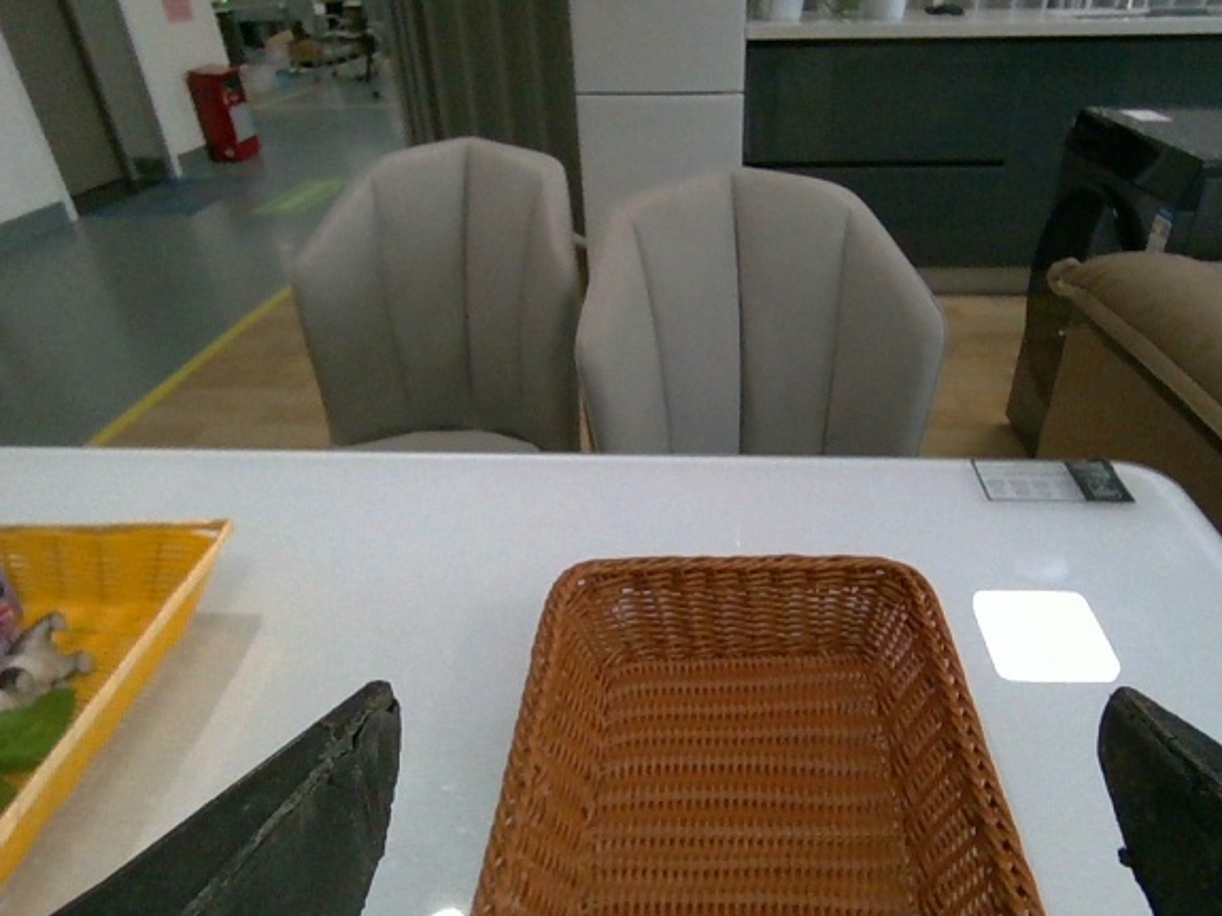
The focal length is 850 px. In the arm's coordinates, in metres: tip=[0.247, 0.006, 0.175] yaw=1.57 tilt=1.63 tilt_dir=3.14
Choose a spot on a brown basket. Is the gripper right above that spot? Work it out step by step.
Brown basket: at (555, 700)
Where the gripper would land: below the picture
Error right in the picture ≈ -0.086 m
Error up in the picture ≈ 0.296 m
Picture right, in the arm's axes = (cos(yaw), sin(yaw)) = (cos(1.57), sin(1.57)) = (0.001, 1.000)
Picture up, in the arm's axes = (-sin(yaw), cos(yaw)) = (-1.000, 0.001)
Move = error right × picture right + error up × picture up = -0.086 × (0.001, 1.000) + 0.296 × (-1.000, 0.001) = (-0.296, -0.086) m
Target = tip + move = (0.247, 0.006) + (-0.296, -0.086) = (-0.049, -0.080) m
Distance to move = √((-0.296)² + (-0.086)²) = 0.308 m
Lined up (within 0.02 m)? 0.308 ≥ 0.02, so no
